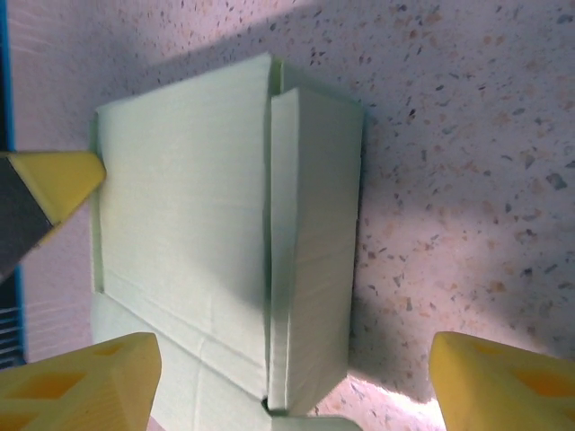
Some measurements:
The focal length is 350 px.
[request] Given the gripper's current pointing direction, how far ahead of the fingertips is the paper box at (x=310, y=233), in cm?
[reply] 2.0cm
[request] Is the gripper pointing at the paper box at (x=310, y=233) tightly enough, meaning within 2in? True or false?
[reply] True
